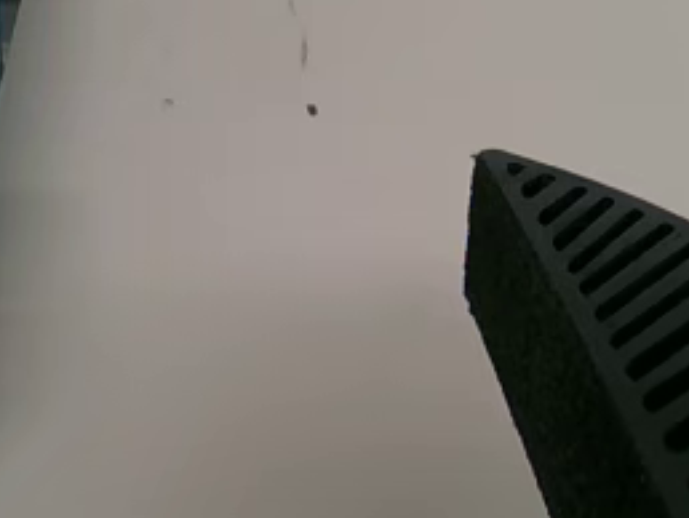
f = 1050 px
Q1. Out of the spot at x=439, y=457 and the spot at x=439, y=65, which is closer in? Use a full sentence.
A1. Of the spot at x=439, y=457 and the spot at x=439, y=65, nearest the camera position is the spot at x=439, y=457.

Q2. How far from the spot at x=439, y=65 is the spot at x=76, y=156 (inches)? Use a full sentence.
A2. A straight line from the spot at x=76, y=156 to the spot at x=439, y=65 would be 6.3 inches long.

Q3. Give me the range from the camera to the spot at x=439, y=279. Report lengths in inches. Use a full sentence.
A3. The estimated depth of the spot at x=439, y=279 from the camera is 14.9 inches.

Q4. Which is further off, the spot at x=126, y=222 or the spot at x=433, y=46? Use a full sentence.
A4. As for the spot at x=126, y=222 and the spot at x=433, y=46, the farther away is the spot at x=433, y=46.

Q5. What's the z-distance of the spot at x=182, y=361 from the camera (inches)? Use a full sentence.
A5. The estimated depth of the spot at x=182, y=361 from the camera is 13.7 inches.

